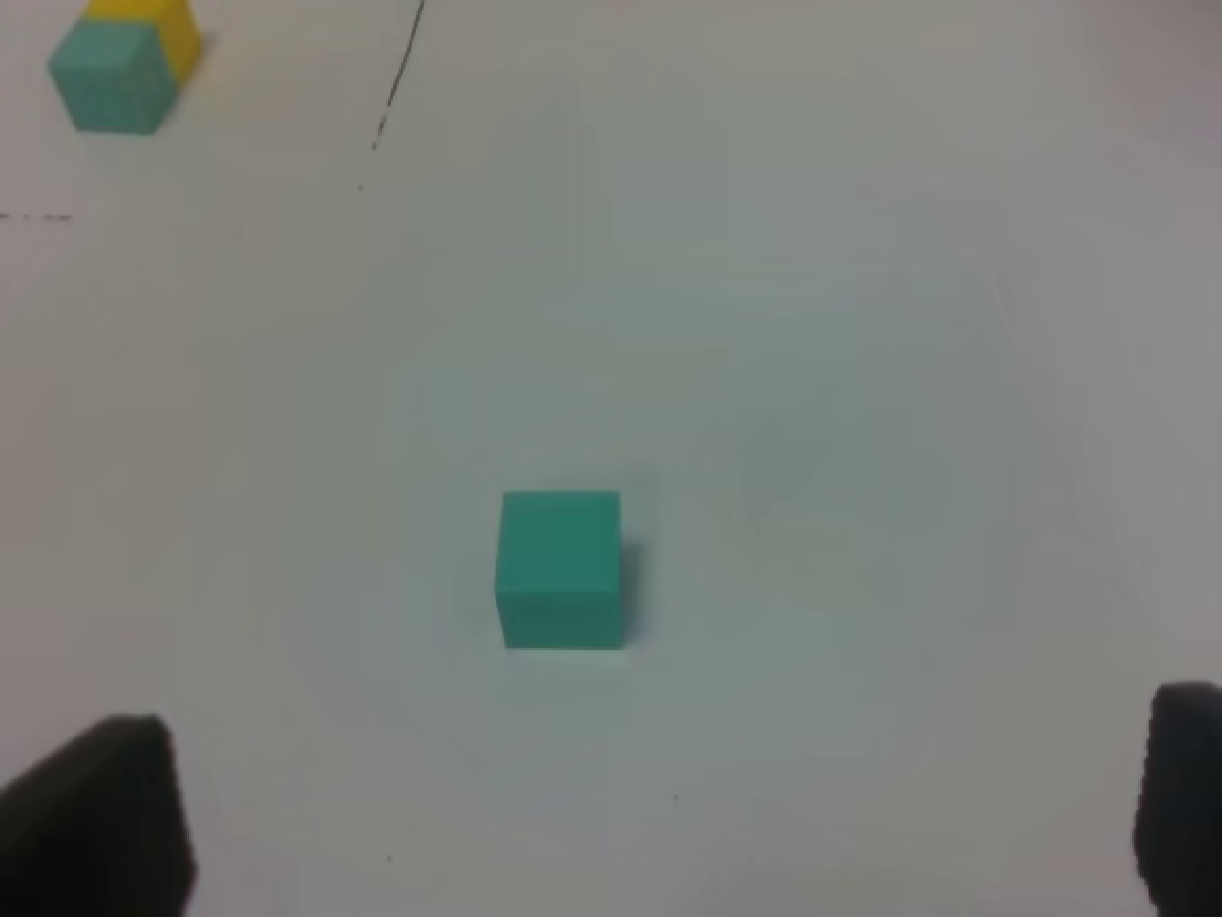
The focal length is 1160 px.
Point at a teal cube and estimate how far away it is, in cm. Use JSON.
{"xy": [560, 570], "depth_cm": 37.7}
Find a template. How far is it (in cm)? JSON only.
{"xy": [119, 67], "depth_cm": 53.9}
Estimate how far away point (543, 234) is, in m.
0.53
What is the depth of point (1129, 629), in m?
0.40
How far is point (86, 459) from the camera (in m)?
0.44
